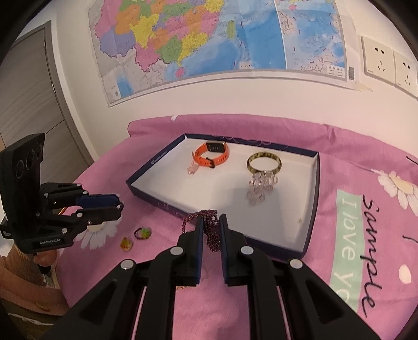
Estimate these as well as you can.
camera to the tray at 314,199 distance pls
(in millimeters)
approximately 172 millimeters

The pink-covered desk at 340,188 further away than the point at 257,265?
yes

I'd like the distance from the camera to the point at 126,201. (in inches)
approximately 10.9 inches

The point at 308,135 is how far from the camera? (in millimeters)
approximately 293 millimeters

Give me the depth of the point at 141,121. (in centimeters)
approximately 55.6 centimeters

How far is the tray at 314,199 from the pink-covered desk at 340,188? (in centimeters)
approximately 7.7 centimeters

